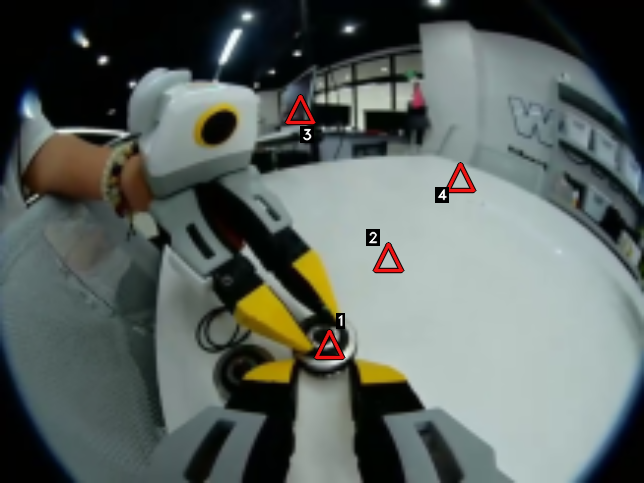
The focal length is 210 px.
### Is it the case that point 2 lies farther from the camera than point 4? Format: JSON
{"value": false}

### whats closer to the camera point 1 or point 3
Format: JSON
{"value": "point 1"}

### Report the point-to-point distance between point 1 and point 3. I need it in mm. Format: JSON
{"value_mm": 743}

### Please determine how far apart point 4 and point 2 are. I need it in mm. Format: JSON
{"value_mm": 592}

